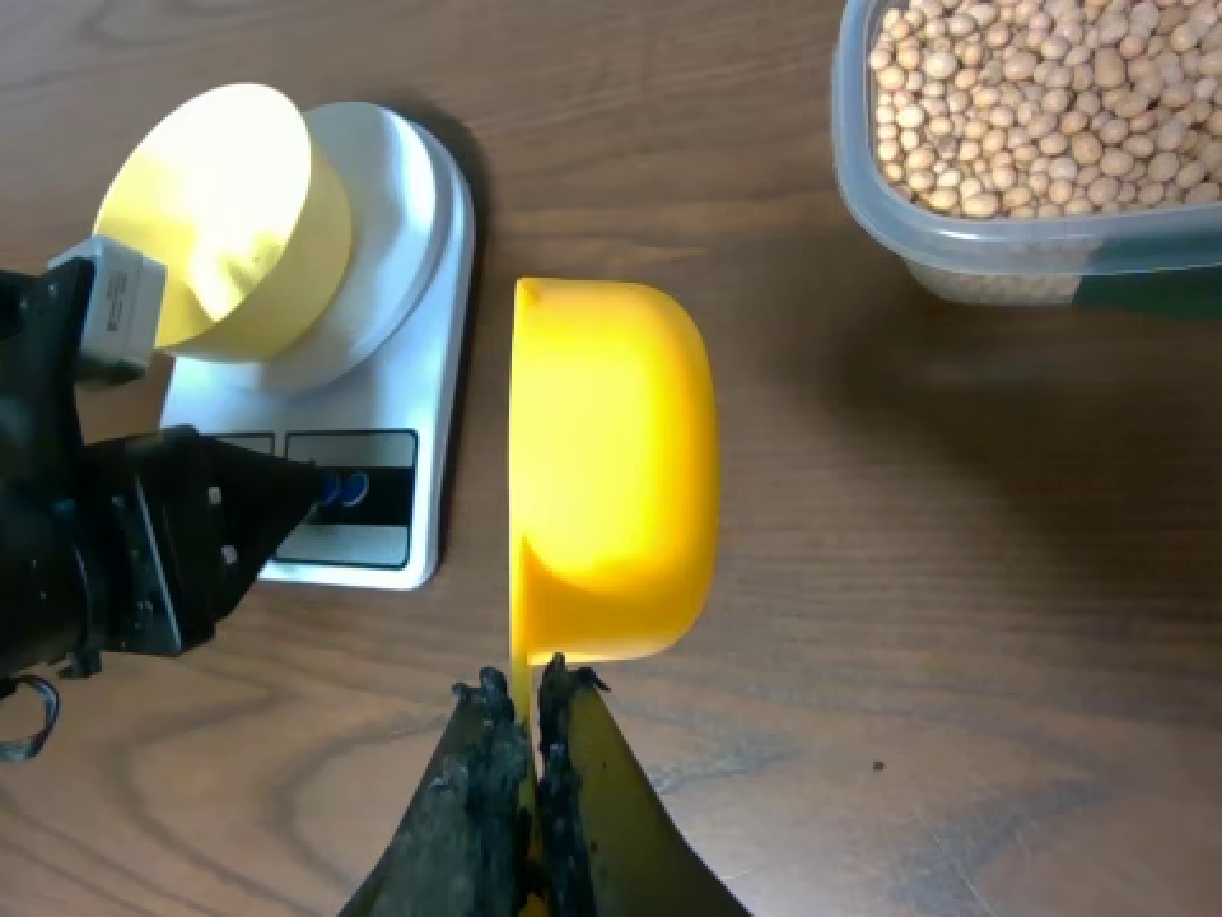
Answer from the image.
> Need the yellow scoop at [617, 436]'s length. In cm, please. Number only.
4.8
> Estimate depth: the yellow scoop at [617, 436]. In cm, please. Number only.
9.8
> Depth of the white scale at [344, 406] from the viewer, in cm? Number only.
34.7
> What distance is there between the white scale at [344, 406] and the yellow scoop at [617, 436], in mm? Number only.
261
